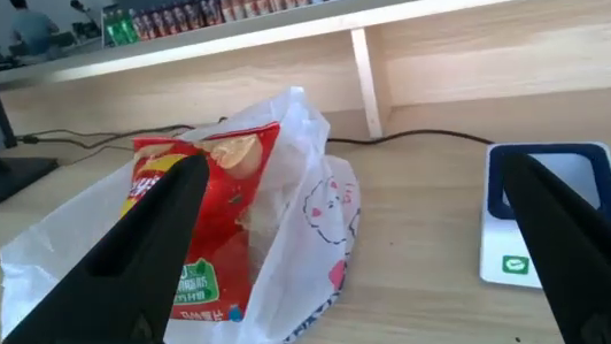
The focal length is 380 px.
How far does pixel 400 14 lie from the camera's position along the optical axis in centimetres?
46.0

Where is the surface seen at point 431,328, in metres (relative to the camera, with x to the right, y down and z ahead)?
(0.099, 0.123, 0.288)

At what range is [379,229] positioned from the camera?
15.39 inches

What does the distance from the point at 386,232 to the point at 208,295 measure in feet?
0.598

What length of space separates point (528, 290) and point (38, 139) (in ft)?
3.492

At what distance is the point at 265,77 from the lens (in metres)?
0.668

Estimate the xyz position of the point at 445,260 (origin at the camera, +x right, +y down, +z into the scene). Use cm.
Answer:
(12.8, 8.1, 33.6)

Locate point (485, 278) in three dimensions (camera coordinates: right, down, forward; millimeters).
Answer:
(148, 88, 299)

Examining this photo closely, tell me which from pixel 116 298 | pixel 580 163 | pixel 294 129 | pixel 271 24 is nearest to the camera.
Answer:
pixel 116 298

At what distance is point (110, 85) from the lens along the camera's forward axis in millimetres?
796

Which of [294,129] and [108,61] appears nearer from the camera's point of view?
[294,129]

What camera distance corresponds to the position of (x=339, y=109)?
0.655m

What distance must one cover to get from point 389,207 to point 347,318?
0.143 m

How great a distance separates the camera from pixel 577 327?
3.02 inches

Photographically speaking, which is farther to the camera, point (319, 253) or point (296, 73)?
point (296, 73)

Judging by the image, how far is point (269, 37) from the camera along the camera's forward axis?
0.532 m

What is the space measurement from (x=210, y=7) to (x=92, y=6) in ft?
3.738

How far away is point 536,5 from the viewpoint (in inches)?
18.55

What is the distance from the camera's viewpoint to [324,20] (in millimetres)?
493

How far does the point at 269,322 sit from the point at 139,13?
2.426 metres

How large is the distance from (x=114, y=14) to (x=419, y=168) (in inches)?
91.90

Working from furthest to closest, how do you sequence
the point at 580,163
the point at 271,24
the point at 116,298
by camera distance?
the point at 271,24, the point at 580,163, the point at 116,298

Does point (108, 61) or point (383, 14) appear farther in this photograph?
point (108, 61)
